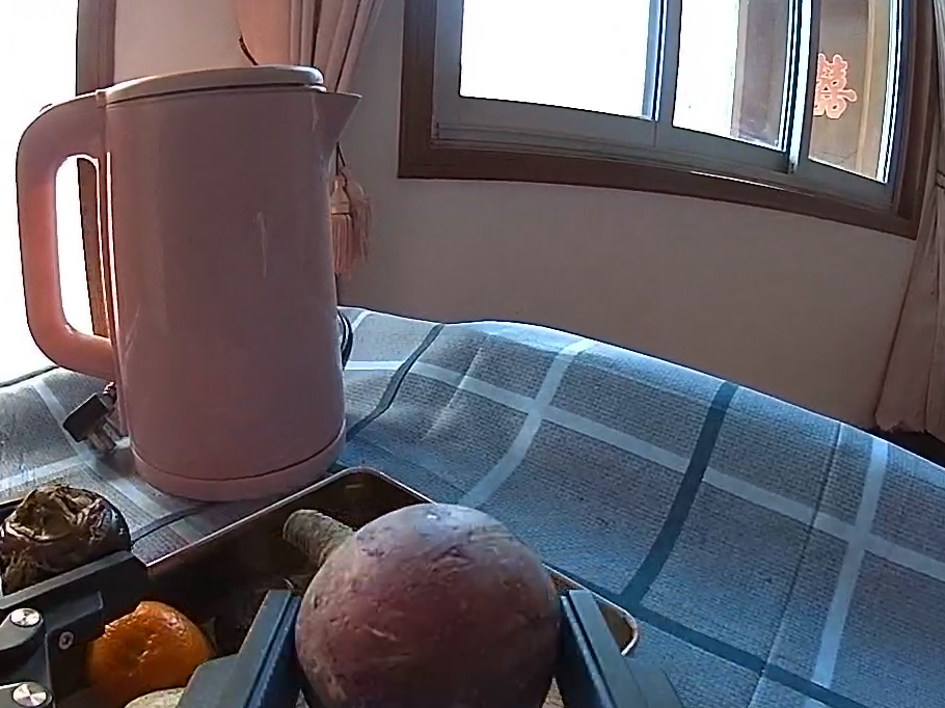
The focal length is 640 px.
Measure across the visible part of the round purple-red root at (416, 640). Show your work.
Actual span ≈ 4.3 cm
Edges: (294, 646), (559, 634)
Span in pixels = √((559 − 294)² + (646 − 634)²) = 265 px
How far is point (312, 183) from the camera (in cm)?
30.9
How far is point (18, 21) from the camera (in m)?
0.743
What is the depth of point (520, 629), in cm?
9.4
